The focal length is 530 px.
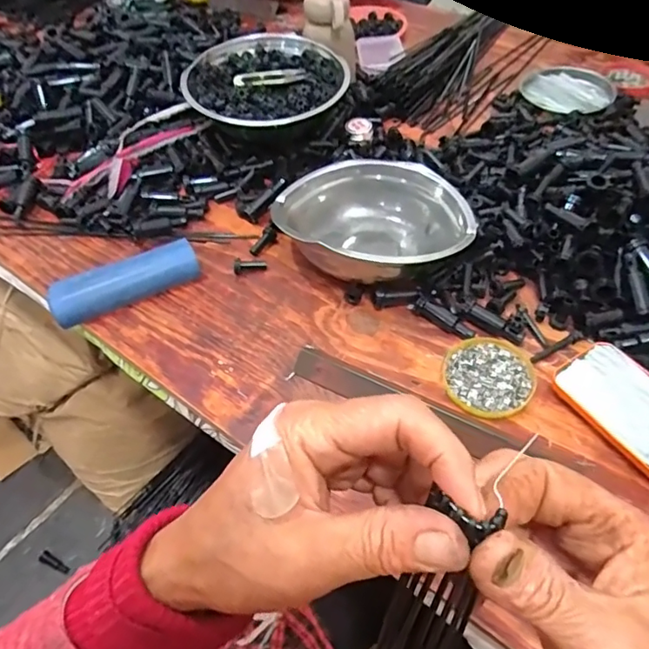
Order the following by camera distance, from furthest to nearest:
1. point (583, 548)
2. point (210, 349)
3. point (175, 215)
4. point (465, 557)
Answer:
point (175, 215)
point (210, 349)
point (583, 548)
point (465, 557)

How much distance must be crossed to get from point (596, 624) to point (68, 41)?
1057 mm

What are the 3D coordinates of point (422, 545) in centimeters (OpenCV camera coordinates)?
(3.4, 7.7, 18.5)

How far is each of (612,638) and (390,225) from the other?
0.53 meters

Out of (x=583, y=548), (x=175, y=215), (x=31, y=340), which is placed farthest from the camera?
(x=31, y=340)

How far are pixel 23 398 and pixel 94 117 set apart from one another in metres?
0.55

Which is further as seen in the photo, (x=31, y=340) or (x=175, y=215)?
(x=31, y=340)

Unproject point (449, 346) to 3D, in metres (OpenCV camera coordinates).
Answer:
(0.126, 0.022, 0.534)

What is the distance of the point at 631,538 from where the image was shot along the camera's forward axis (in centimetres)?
19.5

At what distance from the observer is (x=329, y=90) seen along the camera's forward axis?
0.75 meters

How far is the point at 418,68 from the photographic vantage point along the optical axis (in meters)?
0.81

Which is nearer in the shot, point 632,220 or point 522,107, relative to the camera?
point 632,220

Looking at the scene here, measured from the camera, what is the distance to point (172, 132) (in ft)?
2.45

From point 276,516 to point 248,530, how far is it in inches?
0.45

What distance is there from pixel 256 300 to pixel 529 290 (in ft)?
0.99

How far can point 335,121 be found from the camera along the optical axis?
0.74m

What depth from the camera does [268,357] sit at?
54.4 cm

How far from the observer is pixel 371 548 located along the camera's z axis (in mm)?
187

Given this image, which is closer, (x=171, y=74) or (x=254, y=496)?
(x=254, y=496)

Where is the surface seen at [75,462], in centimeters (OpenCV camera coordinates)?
(-54.3, 30.0, 115.2)

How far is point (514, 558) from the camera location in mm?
176

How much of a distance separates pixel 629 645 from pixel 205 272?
535mm

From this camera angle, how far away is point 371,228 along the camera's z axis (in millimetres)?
658
